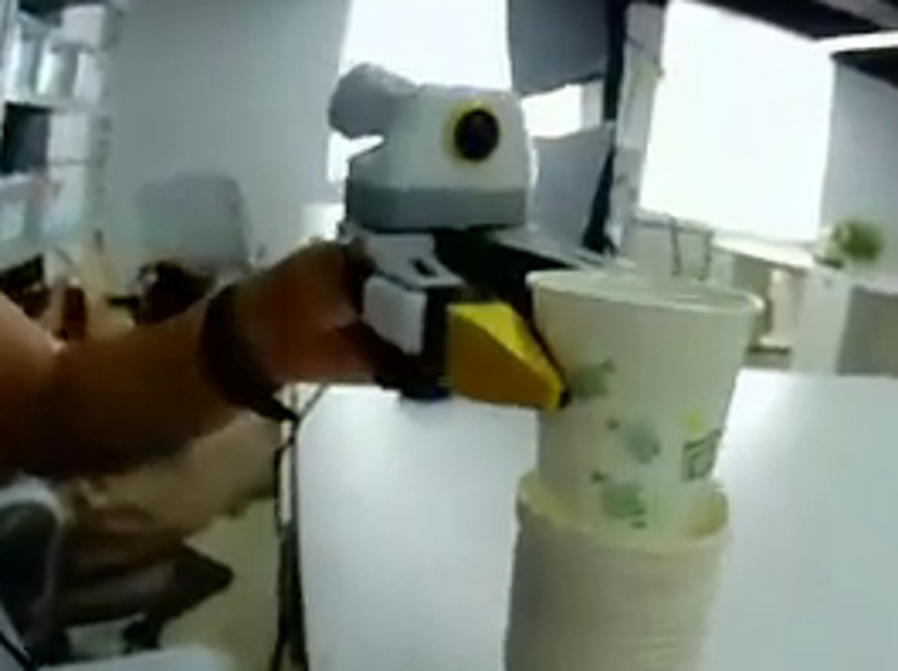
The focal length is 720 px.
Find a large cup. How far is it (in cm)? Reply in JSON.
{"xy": [604, 628], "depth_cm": 20.9}
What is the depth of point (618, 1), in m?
0.80
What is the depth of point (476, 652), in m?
0.38
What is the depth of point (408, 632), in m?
0.39
